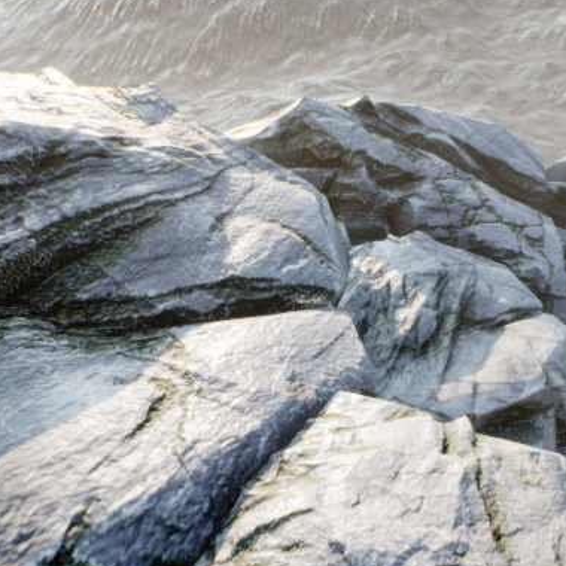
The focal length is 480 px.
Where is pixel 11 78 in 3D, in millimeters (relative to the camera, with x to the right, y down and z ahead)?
(-6894, -5264, 12903)

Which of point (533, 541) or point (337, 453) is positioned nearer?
point (533, 541)

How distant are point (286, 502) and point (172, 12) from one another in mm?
90687

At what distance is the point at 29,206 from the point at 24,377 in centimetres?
382

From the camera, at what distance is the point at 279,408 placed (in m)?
6.67

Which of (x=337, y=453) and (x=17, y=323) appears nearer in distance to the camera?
(x=337, y=453)

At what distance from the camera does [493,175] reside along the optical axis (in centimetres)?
1975

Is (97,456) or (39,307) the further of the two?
(39,307)

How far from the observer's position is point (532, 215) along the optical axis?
1751 cm

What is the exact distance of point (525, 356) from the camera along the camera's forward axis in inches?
401

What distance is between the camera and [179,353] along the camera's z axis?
784cm

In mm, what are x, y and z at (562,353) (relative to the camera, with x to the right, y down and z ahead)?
(6381, 1613, 10307)

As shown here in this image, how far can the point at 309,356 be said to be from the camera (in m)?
7.75

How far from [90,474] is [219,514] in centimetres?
151

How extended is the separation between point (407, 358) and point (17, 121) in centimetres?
970

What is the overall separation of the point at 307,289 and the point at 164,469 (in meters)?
4.91

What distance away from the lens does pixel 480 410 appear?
916 cm

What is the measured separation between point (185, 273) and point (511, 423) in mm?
7257

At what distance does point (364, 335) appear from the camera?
11.1 metres

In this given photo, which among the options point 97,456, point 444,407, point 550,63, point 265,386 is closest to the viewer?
point 97,456

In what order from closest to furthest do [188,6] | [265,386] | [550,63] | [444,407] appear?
[265,386], [444,407], [550,63], [188,6]

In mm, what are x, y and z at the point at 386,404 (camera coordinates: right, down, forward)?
(1463, 1687, 6539)

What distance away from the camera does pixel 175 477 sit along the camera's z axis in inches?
222
